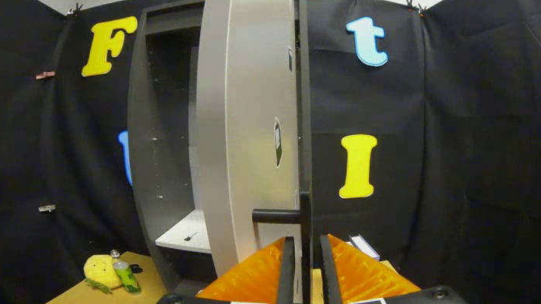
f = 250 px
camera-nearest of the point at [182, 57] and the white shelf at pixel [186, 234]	white shelf at pixel [186, 234]
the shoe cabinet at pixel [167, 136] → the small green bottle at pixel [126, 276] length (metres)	0.53
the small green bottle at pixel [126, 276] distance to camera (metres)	0.60
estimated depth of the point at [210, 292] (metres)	0.08
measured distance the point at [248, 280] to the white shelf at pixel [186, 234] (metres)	0.56
